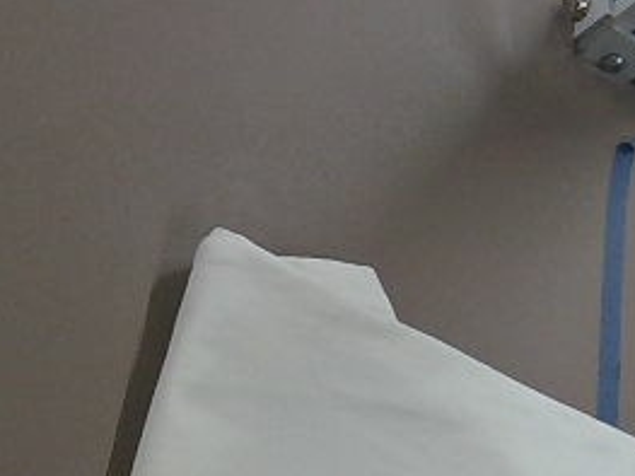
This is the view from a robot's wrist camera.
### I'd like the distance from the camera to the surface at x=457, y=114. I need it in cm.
about 43.2 centimeters

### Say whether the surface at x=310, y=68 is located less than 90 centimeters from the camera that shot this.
yes

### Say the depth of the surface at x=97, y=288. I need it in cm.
about 32.7 centimeters

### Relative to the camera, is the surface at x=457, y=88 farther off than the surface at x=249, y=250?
yes

